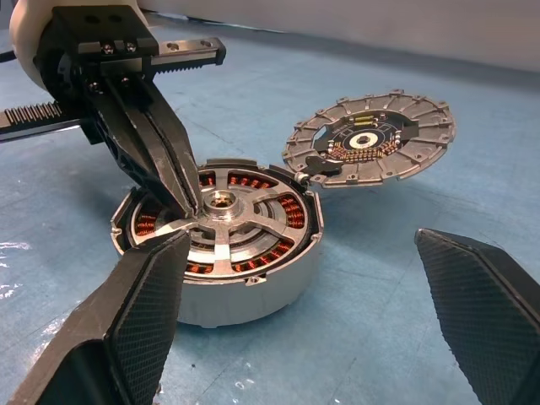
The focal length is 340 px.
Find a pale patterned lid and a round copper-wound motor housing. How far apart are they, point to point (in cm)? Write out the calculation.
Pale patterned lid: pixel (369, 138), depth ≈ 19.8 cm
Round copper-wound motor housing: pixel (244, 296), depth ≈ 12.4 cm
Gap across the image ≈ 10.0 cm
Depth gap = 19.8 − 12.4 = 7.4 cm
Total distance = √(gap across the image² + depth gap²) = √(10.0² + 7.4²) = 12.4 cm
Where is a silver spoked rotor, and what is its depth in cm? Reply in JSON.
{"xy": [222, 222], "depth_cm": 15.3}
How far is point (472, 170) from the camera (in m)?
0.244
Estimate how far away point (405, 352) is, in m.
0.135
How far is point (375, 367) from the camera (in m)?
0.131
